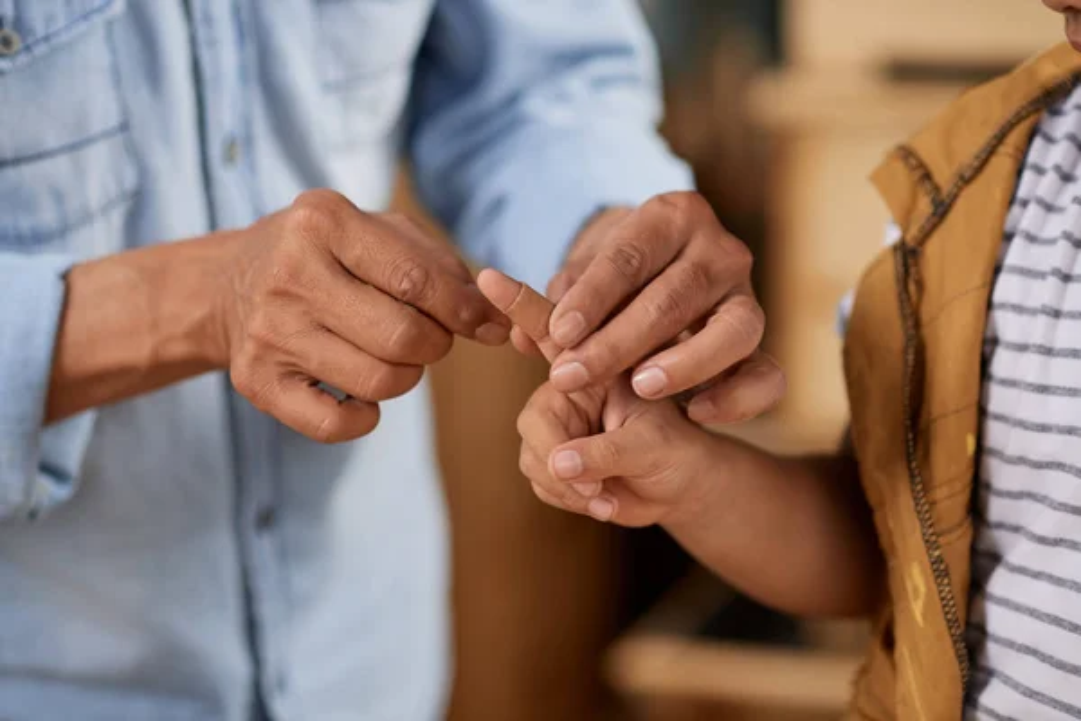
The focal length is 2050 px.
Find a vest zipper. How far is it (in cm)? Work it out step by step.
Pixel: (912, 449)
Edge pixels: (898, 244), (962, 694)
Apparent size = sqrt((962 - 898)^2 + (694 - 244)^2) = 455 px
True size ≈ 19.0 cm
Distance from the camera = focal length * true size / apparent size = 2050 * 19.0 / 455 = 85.6 cm
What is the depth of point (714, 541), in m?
0.88
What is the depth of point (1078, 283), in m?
0.81
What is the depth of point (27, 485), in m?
0.86
